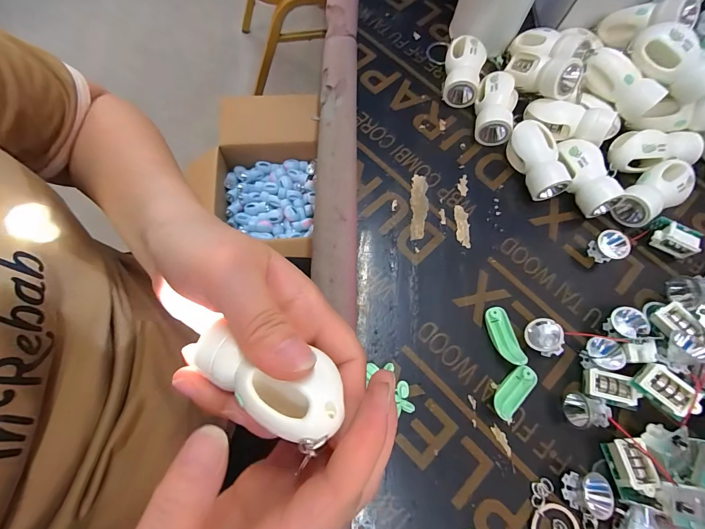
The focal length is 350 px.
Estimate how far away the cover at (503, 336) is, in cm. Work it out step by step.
Endpoints: (490, 307), (517, 365)
True size ≈ 4.5 cm
Apparent size = √((517 - 490)² + (365 - 307)²) = 64 px
Distance from the camera = focal length · true size / apparent size = 350 · 4.5 / 64 = 24.6 cm
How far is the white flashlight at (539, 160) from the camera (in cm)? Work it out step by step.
Endpoints: (516, 124), (558, 195)
True size ≈ 6.8 cm
Apparent size = √((558 - 516)² + (195 - 124)²) = 82 px
Distance from the camera = focal length · true size / apparent size = 350 · 6.8 / 82 = 29.0 cm
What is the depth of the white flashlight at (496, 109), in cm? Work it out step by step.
Endpoints: (500, 71), (488, 146)
True size ≈ 6.7 cm
Apparent size = √((500 - 488)² + (146 - 71)²) = 76 px
Distance from the camera = focal length · true size / apparent size = 350 · 6.7 / 76 = 30.9 cm
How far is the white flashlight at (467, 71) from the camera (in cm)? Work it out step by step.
Endpoints: (472, 36), (452, 107)
True size ≈ 6.8 cm
Apparent size = √((472 - 452)² + (107 - 36)²) = 74 px
Distance from the camera = focal length · true size / apparent size = 350 · 6.8 / 74 = 32.2 cm
